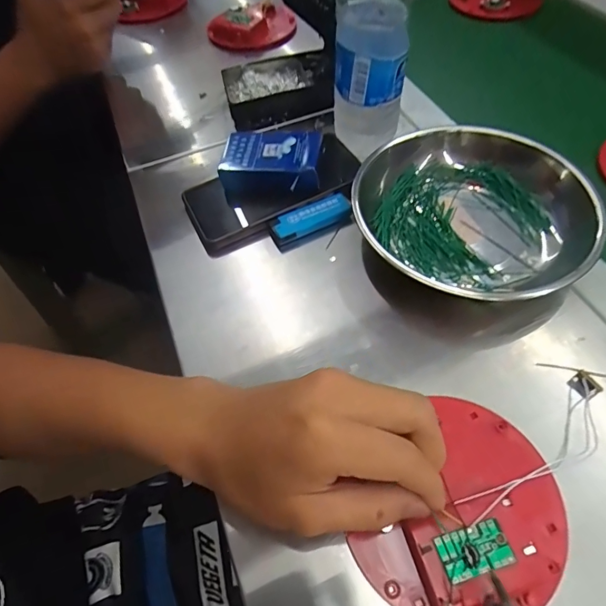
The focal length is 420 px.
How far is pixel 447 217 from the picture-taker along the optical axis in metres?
0.364

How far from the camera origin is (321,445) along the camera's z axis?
0.182 m

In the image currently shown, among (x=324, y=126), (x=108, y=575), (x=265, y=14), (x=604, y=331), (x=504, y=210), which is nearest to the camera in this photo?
(x=604, y=331)

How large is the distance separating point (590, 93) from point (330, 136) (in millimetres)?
360

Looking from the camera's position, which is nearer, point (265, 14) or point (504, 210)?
point (504, 210)

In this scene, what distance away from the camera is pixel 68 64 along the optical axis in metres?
0.554

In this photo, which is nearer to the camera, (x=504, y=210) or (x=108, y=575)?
(x=108, y=575)

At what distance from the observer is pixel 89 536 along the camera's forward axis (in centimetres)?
34.3

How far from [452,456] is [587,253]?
175 mm

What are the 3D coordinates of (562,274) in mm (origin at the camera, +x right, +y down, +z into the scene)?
(183, -20, 293)

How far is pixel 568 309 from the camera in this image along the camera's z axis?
300 millimetres

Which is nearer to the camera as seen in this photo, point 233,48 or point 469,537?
point 469,537

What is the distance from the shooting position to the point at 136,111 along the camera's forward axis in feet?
2.034

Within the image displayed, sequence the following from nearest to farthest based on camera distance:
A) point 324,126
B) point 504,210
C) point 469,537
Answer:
point 469,537
point 504,210
point 324,126

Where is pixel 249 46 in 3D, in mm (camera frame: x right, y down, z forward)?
(-72, -348, 564)

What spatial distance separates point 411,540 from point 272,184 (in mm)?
293

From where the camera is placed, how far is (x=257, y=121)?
1.517ft

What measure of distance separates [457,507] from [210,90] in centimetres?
62.6

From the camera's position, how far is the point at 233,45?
0.559 metres

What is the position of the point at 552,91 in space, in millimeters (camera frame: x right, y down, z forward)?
(317, -268, 529)

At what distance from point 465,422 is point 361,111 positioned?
0.937 feet

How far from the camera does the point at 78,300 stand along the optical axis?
121.4cm

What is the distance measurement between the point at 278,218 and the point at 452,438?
8.85 inches
